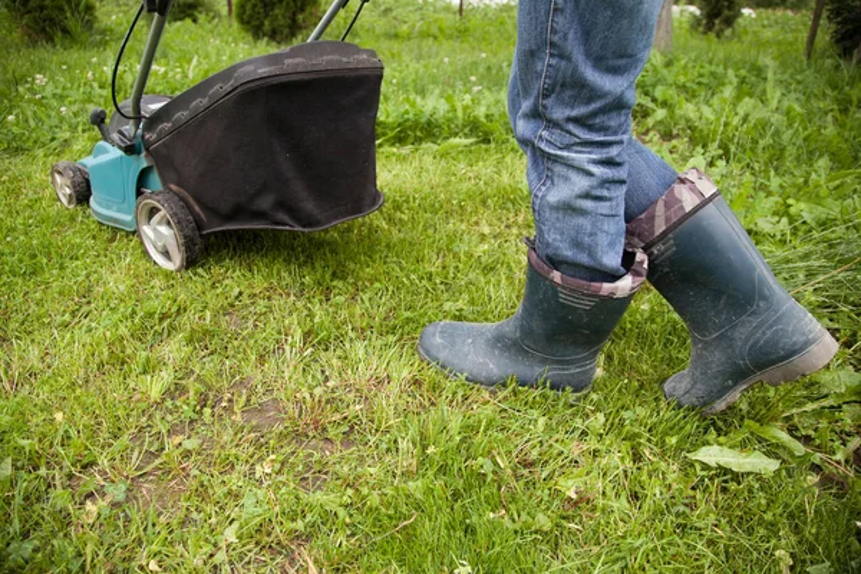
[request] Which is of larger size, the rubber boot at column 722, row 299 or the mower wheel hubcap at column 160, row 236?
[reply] The rubber boot.
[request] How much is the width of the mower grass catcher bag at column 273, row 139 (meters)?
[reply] 0.38 meters.
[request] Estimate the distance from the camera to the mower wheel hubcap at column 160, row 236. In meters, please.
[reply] 1.81 meters.
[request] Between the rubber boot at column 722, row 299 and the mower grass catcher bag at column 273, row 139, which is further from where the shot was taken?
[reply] The mower grass catcher bag.
